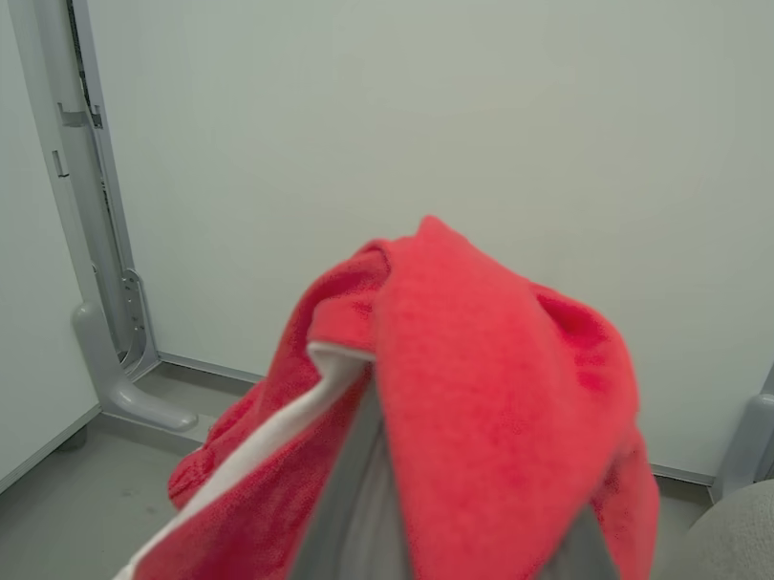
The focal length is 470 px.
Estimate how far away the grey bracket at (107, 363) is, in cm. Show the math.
Real size ≈ 19.9 cm
Edges: (72, 324), (163, 427)
Size in pixels = √((163 - 72)² + (427 - 324)²) = 137 px
Distance = focal length × real size / size in pixels = 470 × 19.9 / 137 = 68.3 cm
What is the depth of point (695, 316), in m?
0.59
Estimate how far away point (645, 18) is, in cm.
48.5
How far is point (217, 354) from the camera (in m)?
0.81
